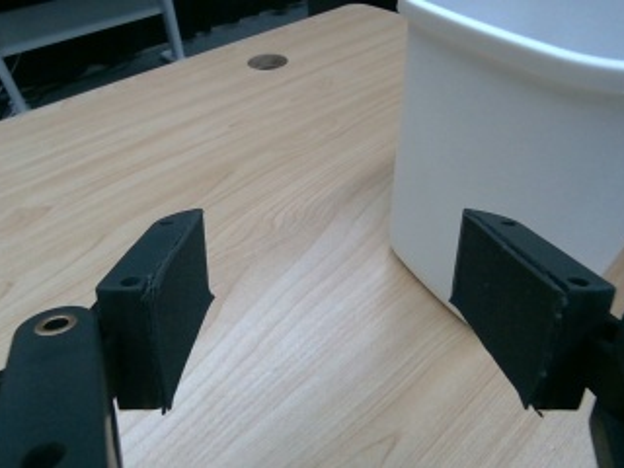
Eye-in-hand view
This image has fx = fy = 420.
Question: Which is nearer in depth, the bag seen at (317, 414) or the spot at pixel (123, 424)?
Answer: Not in the image.

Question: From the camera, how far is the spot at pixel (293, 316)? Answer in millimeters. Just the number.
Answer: 248

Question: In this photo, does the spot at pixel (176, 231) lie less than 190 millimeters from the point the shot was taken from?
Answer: Yes.

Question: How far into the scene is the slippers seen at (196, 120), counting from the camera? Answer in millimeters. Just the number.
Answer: No slippers in view.

